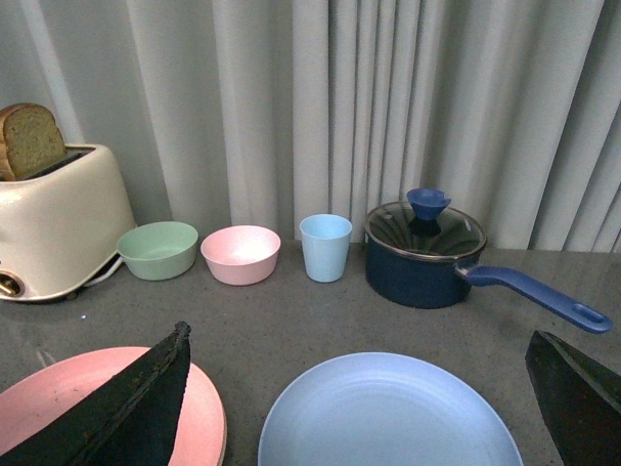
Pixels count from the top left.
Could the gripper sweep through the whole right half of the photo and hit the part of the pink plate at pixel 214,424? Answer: No.
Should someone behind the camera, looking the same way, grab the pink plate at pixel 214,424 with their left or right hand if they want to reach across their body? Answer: Right.
